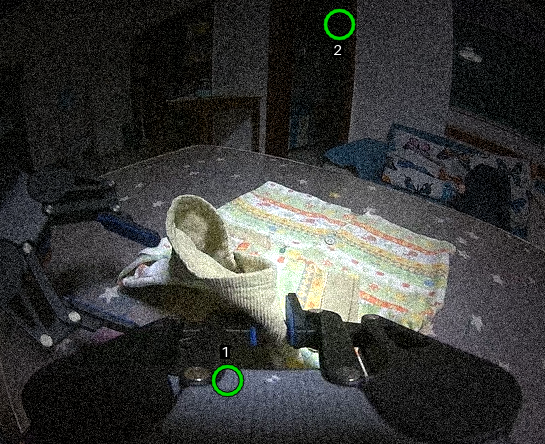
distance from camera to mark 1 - 5.2 centimeters
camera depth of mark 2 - 273.1 centimeters
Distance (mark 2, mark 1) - 400.8 centimeters
